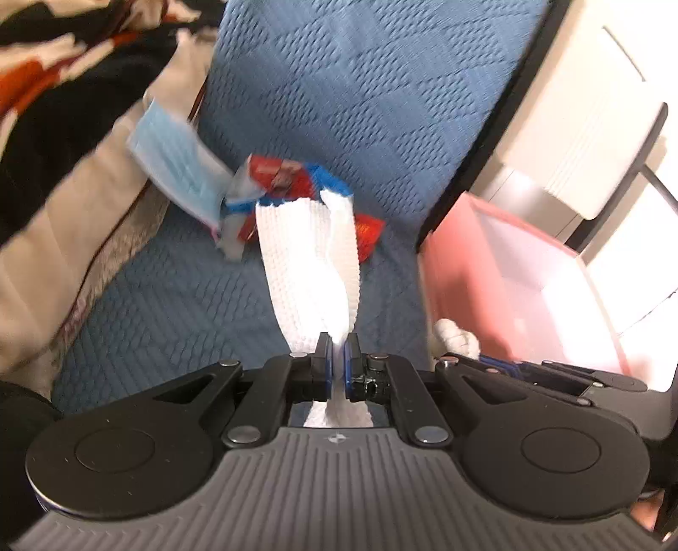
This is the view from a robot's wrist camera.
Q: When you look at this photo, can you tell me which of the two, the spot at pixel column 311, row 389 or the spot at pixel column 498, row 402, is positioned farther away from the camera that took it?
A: spot at pixel column 311, row 389
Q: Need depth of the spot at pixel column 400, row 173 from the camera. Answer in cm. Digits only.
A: 43.8
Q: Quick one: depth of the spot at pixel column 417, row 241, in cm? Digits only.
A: 49.6
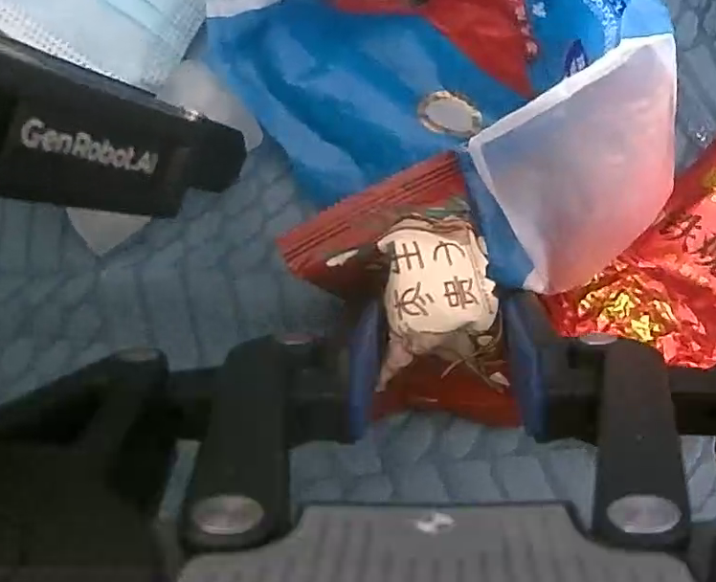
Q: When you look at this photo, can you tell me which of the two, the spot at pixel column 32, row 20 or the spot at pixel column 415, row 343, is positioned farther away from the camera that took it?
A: spot at pixel column 32, row 20
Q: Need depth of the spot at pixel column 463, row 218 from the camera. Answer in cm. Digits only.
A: 14.1
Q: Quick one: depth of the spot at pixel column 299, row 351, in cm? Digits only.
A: 9.8
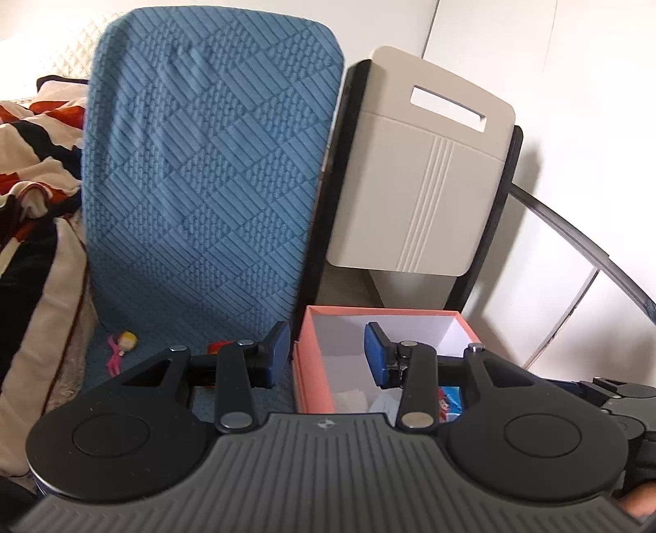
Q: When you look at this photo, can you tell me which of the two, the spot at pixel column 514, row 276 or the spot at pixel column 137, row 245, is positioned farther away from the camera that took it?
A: spot at pixel column 514, row 276
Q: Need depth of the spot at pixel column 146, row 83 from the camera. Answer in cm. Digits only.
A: 32.5
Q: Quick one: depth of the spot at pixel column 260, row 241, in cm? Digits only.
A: 45.0
